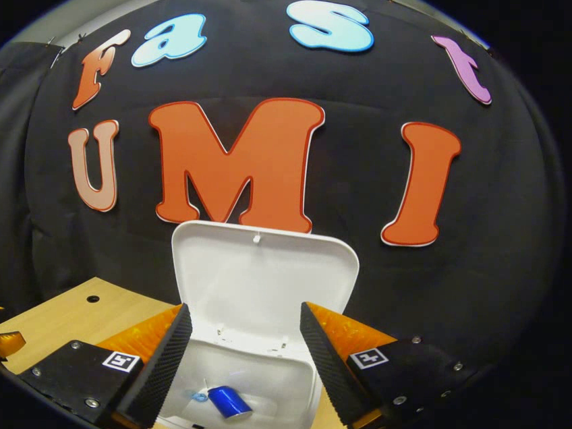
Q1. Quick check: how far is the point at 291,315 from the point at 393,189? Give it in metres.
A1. 0.318 m

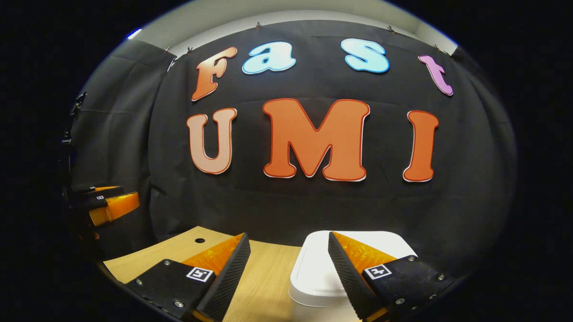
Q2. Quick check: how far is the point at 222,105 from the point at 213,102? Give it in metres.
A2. 0.059 m

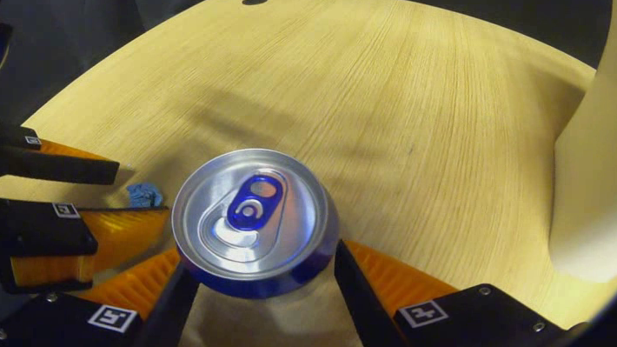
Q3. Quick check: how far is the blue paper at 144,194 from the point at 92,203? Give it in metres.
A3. 0.069 m

